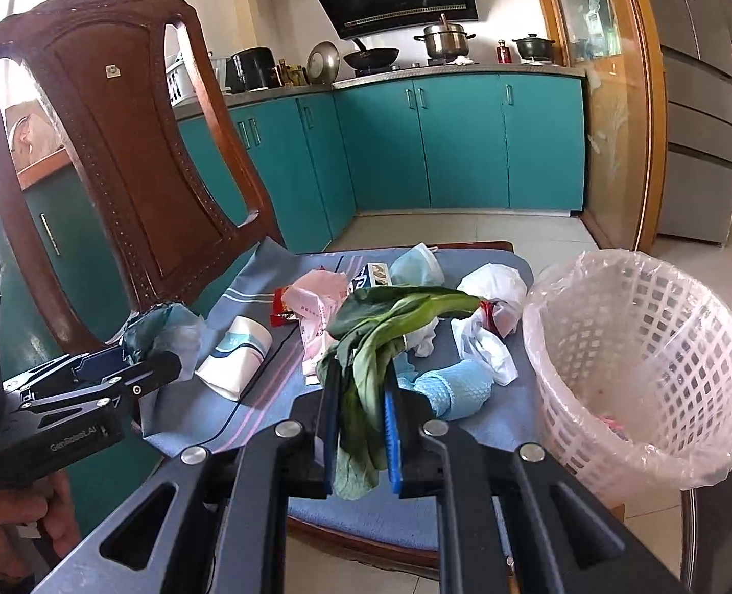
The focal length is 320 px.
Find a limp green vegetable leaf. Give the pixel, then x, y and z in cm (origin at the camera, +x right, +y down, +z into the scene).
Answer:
[383,337], at (0.6, 1.4, 11.2)

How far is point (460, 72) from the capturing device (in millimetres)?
1116

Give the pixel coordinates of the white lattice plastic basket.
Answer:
(643,367)

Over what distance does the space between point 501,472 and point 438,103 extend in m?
1.56

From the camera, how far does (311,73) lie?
1.49m

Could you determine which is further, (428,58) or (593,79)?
(428,58)

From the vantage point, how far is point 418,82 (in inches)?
47.80

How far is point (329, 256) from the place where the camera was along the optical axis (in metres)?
0.50

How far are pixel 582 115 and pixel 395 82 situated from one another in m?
0.93

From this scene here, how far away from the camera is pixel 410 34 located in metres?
1.35

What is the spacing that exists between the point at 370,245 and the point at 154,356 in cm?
134.9

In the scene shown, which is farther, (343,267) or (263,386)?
(343,267)

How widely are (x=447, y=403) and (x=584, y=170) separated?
62.29 inches

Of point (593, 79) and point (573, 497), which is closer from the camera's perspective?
point (573, 497)

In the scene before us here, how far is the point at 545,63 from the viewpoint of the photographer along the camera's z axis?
1156 millimetres

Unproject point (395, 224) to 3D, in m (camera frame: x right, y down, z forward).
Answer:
(0.154, -0.375, 1.602)

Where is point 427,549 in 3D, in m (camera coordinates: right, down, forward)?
(0.040, 0.162, 0.150)

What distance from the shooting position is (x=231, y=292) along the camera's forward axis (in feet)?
1.58

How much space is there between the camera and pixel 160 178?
1.083 feet
